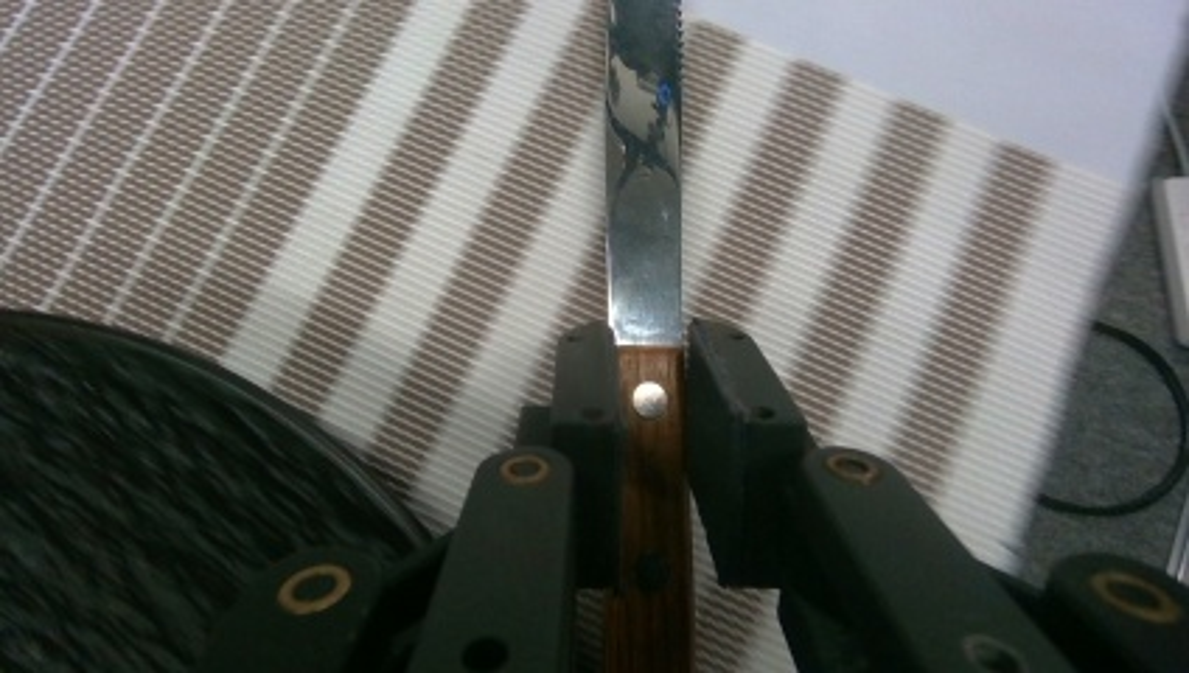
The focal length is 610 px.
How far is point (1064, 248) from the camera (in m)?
0.122
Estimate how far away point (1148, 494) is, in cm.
71.6
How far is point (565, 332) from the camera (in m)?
0.111
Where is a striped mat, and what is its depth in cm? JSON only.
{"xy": [349, 211], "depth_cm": 12.4}
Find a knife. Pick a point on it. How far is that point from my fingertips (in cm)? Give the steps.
Where the fingertips would meet: at (641, 371), depth ≈ 11.2 cm
Knife: at (646, 211), depth ≈ 9.8 cm
Forward = object depth - fingertip depth = 9.8 - 11.2 = -1.4 cm
Right of the fingertips ≈ 0.0 cm
Down from the fingertips ≈ -2.6 cm
Straight-line distance = √(forward² + right² + down²) = √((-1.4)² + 0.0² + (-2.6)²) = 3.0 cm
